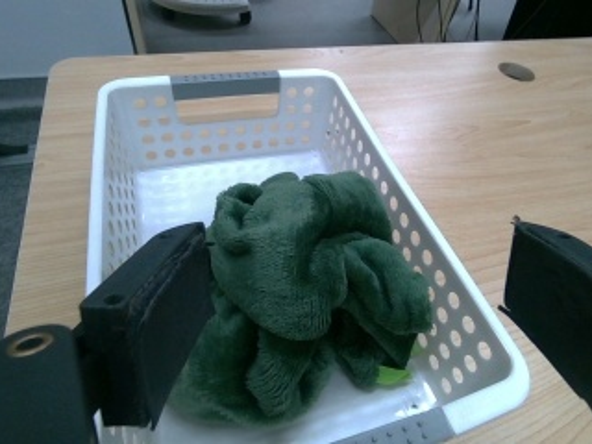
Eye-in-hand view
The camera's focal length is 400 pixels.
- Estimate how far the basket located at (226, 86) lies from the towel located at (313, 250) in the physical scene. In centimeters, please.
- 17.3 centimeters
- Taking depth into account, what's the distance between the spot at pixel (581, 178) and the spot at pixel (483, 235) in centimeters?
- 15.1 centimeters
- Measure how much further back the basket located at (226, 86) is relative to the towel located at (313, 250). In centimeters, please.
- 11.8 centimeters
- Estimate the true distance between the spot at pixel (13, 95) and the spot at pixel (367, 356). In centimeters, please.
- 147.6 centimeters
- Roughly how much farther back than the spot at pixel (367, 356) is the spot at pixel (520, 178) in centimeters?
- 14.7 centimeters
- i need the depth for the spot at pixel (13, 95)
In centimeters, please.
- 127.8 centimeters
